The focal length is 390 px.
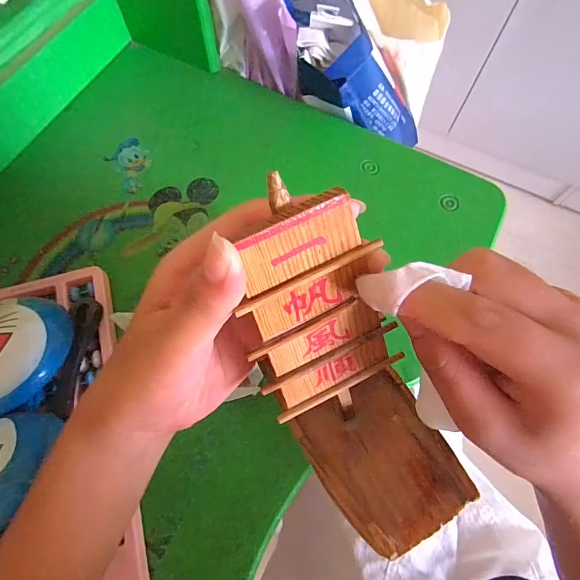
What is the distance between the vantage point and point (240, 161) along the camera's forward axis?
0.40m

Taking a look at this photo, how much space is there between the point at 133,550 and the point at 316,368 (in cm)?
21.0

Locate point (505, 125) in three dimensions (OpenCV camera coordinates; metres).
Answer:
(0.831, -0.633, 1.498)

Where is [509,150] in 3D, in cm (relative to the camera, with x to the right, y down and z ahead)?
(84.8, -53.9, 150.3)

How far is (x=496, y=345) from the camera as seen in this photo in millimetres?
122

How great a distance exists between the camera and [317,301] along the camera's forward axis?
0.485ft

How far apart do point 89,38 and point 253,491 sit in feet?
1.58

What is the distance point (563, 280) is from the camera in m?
1.16

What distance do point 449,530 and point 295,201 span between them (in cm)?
37.7

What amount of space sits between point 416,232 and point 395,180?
6.1 cm

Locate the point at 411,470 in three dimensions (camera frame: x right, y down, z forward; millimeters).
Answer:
(58, 86, 184)

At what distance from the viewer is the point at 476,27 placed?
1.36 meters

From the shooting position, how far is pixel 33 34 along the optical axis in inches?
10.57

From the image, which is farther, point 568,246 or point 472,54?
point 472,54

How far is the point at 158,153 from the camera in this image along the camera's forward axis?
40.6 cm

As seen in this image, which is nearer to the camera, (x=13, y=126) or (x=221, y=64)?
(x=13, y=126)

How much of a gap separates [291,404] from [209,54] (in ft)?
1.36

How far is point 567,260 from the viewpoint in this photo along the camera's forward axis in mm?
1145

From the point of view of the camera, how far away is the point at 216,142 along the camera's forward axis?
404 mm

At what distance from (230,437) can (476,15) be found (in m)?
1.63

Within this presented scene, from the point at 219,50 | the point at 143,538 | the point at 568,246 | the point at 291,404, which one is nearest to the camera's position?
the point at 291,404

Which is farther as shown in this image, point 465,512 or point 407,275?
point 465,512

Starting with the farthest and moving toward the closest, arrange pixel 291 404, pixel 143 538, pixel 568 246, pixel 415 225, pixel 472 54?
pixel 472 54, pixel 568 246, pixel 415 225, pixel 143 538, pixel 291 404
